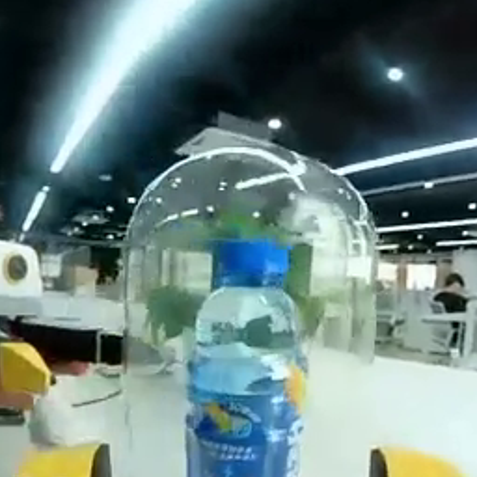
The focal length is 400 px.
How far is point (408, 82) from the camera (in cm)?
287.0
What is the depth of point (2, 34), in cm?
235.9
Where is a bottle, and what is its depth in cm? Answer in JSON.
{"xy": [246, 388], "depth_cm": 19.8}
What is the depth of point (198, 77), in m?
3.187
